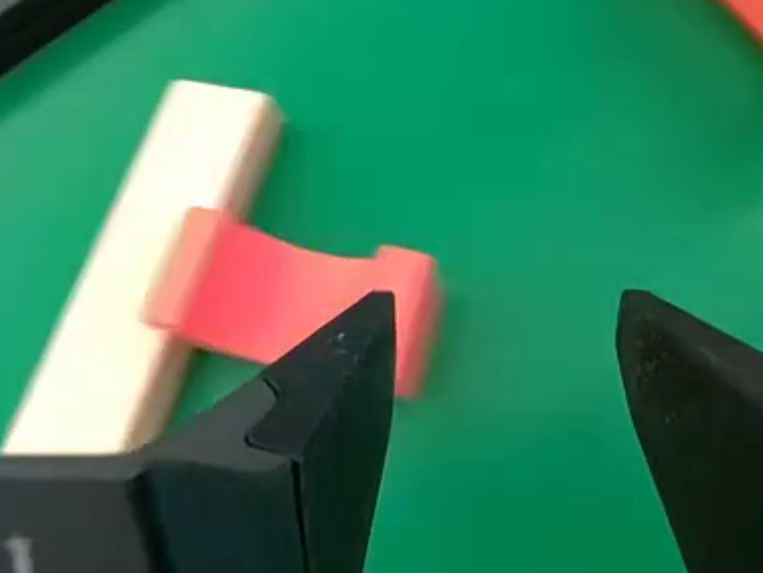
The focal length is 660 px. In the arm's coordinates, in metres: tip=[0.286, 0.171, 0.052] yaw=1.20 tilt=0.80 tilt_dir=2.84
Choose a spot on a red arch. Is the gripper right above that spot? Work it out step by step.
Red arch: at (298, 284)
Spot straight below the gripper: (503, 399)
Error right in the picture ≈ -0.051 m
Error up in the picture ≈ 0.026 m
Picture right, in the arm's axes = (cos(yaw), sin(yaw)) = (cos(1.20), sin(1.20)) = (0.362, 0.932)
Picture up, in the arm's axes = (-sin(yaw), cos(yaw)) = (-0.932, 0.362)
Move = error right × picture right + error up × picture up = -0.051 × (0.362, 0.932) + 0.026 × (-0.932, 0.362) = (-0.043, -0.038) m
Goal = tip + move = (0.286, 0.171) + (-0.043, -0.038) = (0.243, 0.133) m
Distance to move = √((-0.043)² + (-0.038)²) = 0.057 m
Lined up (within 0.02 m)? 0.057 ≥ 0.02, so no
